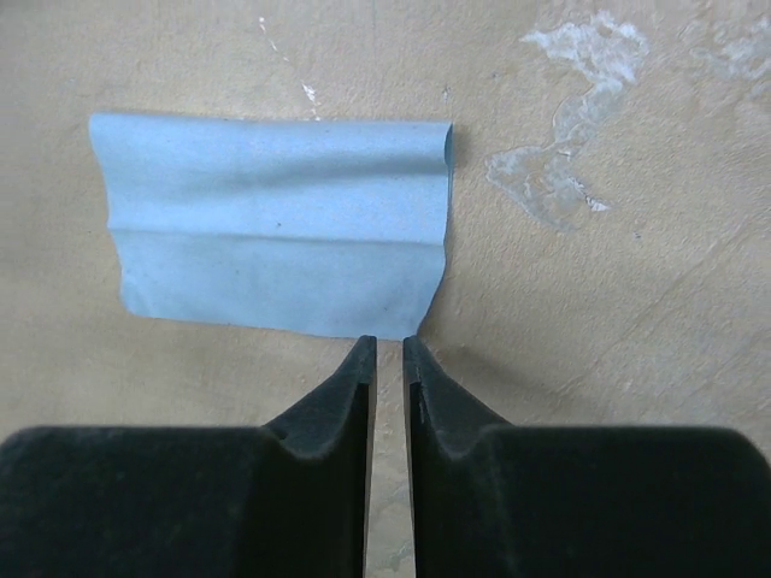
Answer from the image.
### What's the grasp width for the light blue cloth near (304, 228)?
The span of the light blue cloth near (304, 228) from edge to edge is 7.5 cm.

